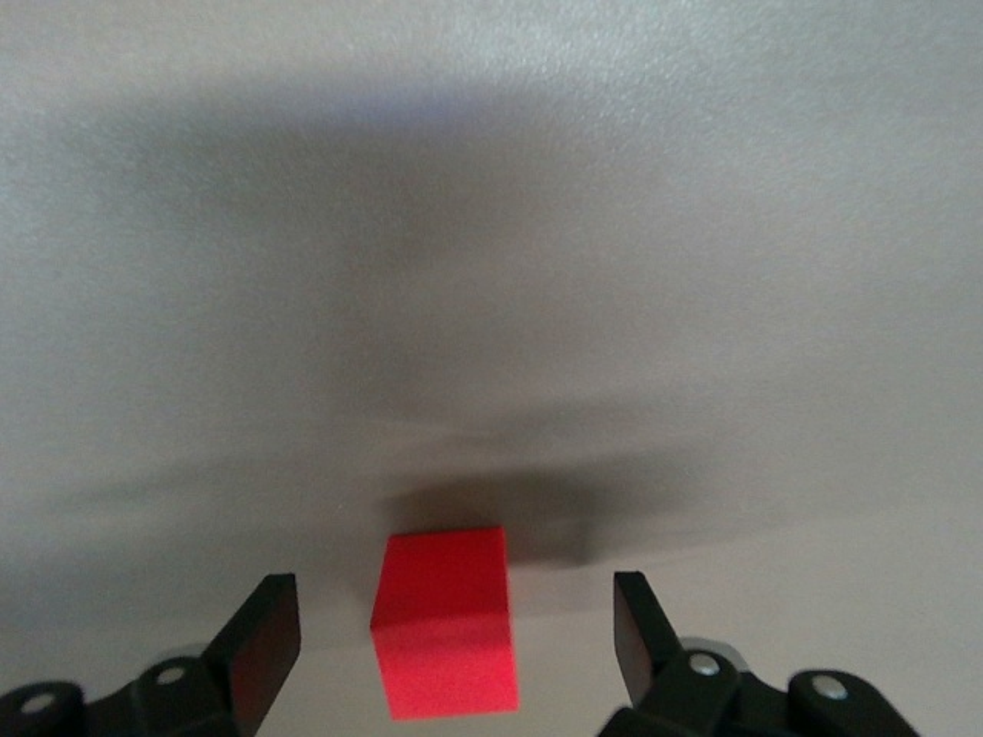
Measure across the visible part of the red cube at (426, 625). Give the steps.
Real size ≈ 3.5 cm
Edges: (370, 630), (510, 618)
Size in pixels = √((510 − 370)² + (630 − 618)²) = 141 px
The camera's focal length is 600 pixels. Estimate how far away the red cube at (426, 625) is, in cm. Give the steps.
Distance = focal length × real size / size in pixels = 600 × 3.5 / 141 = 14.9 cm
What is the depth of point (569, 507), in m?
0.177
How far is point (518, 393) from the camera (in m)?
0.162
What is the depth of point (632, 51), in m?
0.129
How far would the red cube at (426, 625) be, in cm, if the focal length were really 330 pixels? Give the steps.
Distance = focal length × real size / size in pixels = 330 × 3.5 / 141 = 8.2 cm
